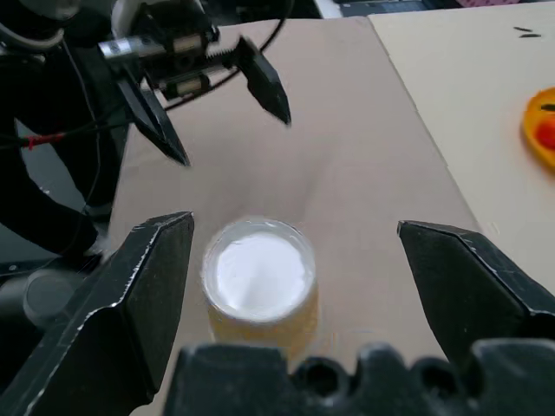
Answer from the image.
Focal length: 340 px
<question>which is nearer, the spot at 466,271 or the spot at 199,27</question>
<answer>the spot at 466,271</answer>
<question>Determine the distance from the spot at 123,87 to the spot at 397,56.</question>
<answer>approximately 46.4 cm</answer>
<question>What is the distance between the spot at 451,322 and the spot at 466,271, measured point to point?</question>
<answer>approximately 1.3 cm</answer>
<question>What is the depth value of the spot at 494,257?</question>
<answer>approximately 6.9 cm</answer>
<question>Work out how far the spot at 149,266 is from the camera's viewpoint.</question>
<answer>approximately 6.7 cm</answer>
